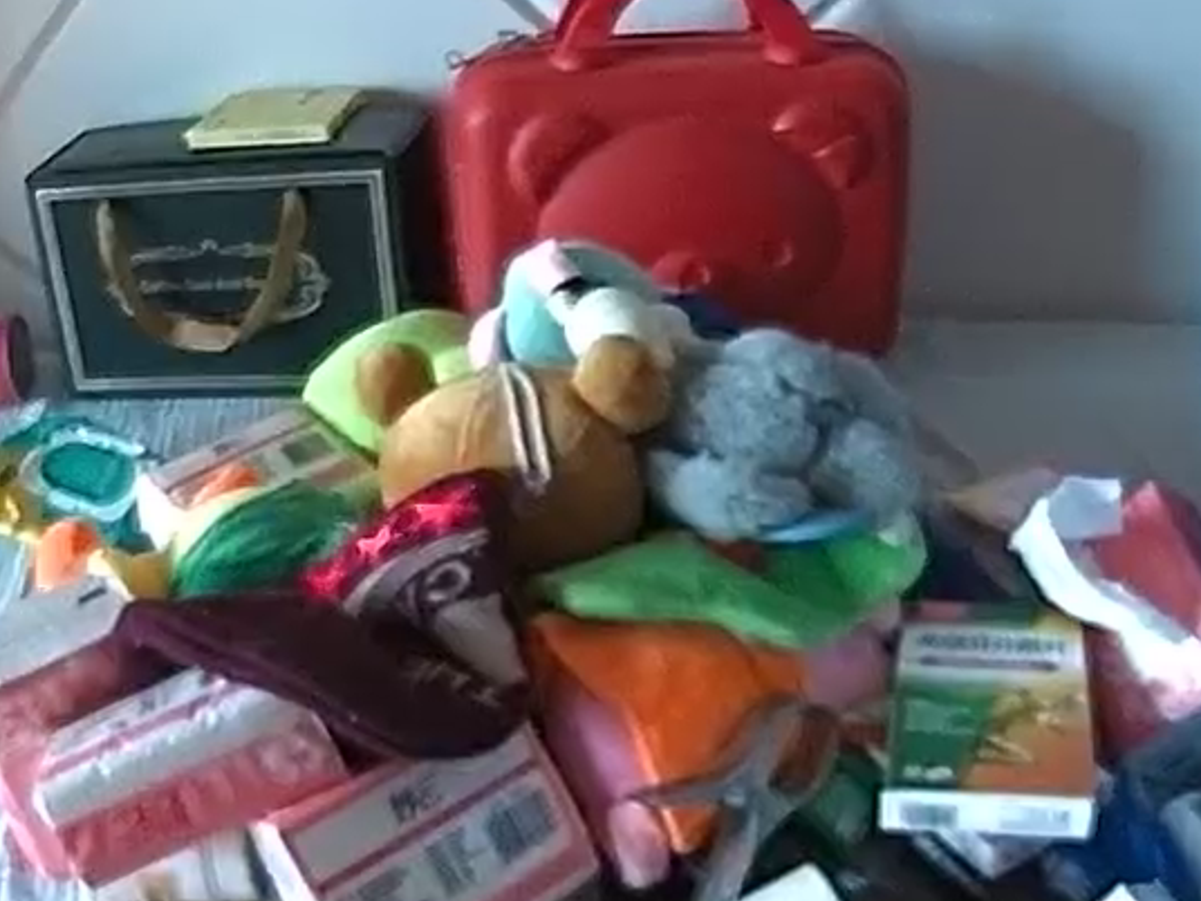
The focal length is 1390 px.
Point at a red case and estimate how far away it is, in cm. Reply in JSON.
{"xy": [742, 160], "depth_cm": 82.6}
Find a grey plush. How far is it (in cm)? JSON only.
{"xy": [778, 433], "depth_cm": 59.4}
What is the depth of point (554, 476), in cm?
58.0
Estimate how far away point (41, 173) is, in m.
0.846
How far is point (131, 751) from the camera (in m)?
0.479
